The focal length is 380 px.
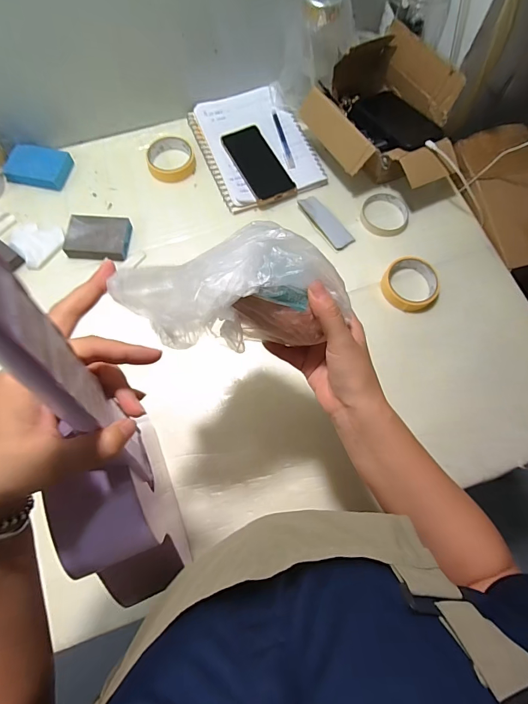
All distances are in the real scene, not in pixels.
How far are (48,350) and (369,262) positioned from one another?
573mm

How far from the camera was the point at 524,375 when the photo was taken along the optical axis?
0.600m

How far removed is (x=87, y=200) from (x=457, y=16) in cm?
66.6

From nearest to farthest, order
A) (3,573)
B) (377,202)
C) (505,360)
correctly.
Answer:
(3,573) < (505,360) < (377,202)

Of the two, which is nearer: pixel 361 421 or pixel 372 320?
pixel 361 421

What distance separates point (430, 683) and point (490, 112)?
0.907m

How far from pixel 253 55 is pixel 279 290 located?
660mm

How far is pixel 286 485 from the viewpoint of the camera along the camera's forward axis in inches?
20.59

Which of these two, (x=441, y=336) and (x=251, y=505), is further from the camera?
(x=441, y=336)

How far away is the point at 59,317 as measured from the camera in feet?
0.780

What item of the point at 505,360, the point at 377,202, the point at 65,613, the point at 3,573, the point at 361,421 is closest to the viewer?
the point at 3,573

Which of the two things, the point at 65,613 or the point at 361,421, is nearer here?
the point at 361,421

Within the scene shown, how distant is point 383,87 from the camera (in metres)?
0.711

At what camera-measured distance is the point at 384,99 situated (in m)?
0.712

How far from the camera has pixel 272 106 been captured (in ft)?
2.391

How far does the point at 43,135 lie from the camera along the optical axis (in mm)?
681

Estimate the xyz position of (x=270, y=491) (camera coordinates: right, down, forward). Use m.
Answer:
(0.009, 0.190, 0.522)

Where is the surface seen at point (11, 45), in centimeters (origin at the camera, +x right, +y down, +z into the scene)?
(-38.8, -47.1, 58.8)

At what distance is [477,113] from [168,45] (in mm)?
587

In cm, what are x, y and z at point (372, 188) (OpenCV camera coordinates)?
(19.8, -29.8, 69.8)

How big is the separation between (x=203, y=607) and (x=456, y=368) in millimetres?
528

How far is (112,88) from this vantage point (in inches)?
27.33

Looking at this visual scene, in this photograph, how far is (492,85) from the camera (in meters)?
0.693
